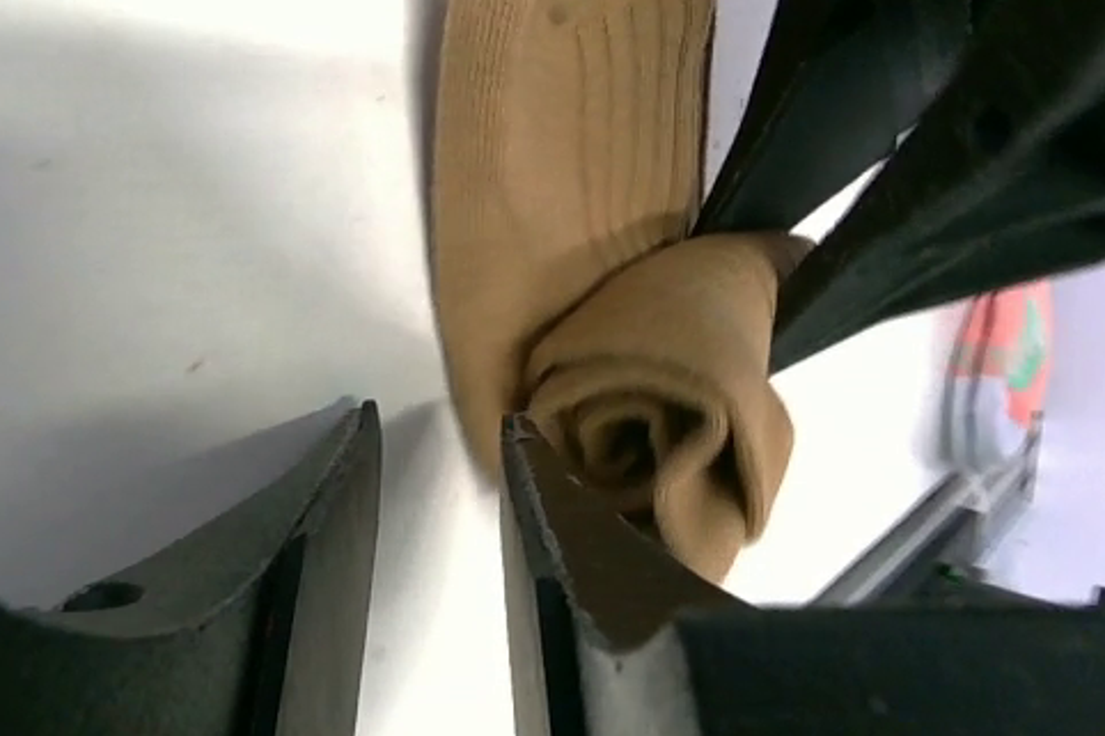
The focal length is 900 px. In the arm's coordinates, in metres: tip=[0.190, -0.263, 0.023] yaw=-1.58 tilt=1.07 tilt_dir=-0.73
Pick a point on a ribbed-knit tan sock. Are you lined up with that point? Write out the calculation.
Ribbed-knit tan sock: pixel (565, 157)
Where the gripper would land if it went straight down: (380, 416)
Offset right in the image ~ 0.037 m
Offset up in the image ~ 0.045 m
Image right, in the arm's axes = (cos(yaw), sin(yaw)) = (cos(-1.58), sin(-1.58)) = (-0.009, -1.000)
Image up, in the arm's axes = (-sin(yaw), cos(yaw)) = (1.000, -0.009)
Move = offset right * image right + offset up * image up = 0.037 * (-0.009, -1.000) + 0.045 * (1.000, -0.009) = (0.045, -0.037) m
Target = tip + move = (0.190, -0.263) + (0.045, -0.037) = (0.235, -0.300) m
Distance to move = sqrt(0.045**2 + (-0.037)**2) = 0.058 m
Lined up (within 0.02 m)? 0.058 >= 0.02, so no
